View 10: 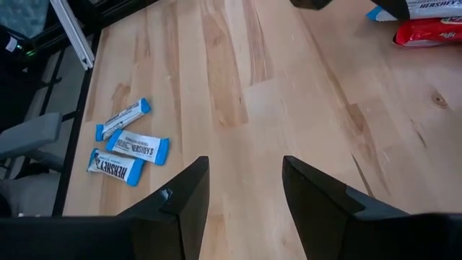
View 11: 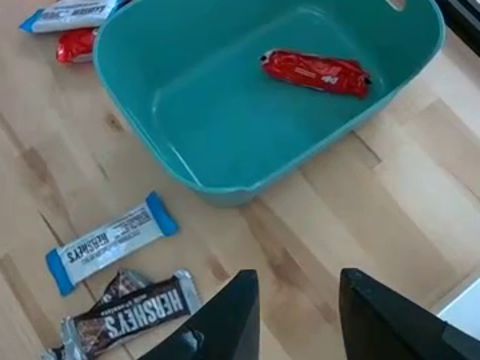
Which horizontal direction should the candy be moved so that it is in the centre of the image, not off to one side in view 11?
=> Left
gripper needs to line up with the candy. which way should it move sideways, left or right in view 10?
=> Left
